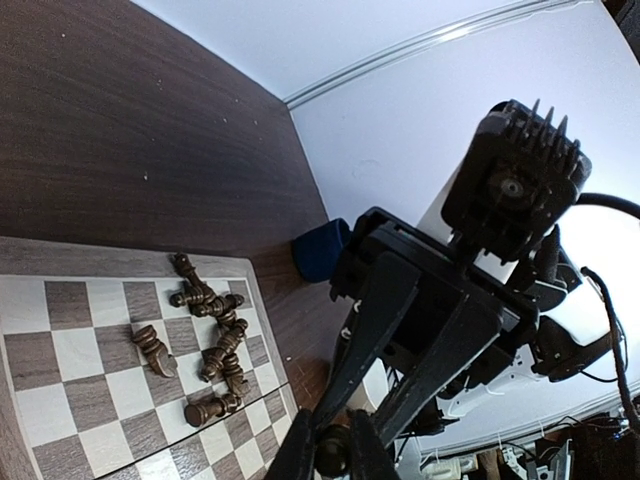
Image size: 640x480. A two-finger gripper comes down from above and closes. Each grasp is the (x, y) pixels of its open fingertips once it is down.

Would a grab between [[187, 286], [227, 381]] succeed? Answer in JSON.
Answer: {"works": false, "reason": "too_narrow"}

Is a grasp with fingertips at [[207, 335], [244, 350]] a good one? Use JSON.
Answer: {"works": true}

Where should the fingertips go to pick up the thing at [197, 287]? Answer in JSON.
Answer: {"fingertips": [[166, 314], [240, 351]]}

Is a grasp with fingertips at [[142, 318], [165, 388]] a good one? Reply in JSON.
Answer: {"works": true}

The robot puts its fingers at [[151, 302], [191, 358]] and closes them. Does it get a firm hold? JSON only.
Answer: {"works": false, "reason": "misses"}

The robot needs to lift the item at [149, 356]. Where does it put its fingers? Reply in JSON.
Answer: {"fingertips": [[136, 373], [166, 338]]}

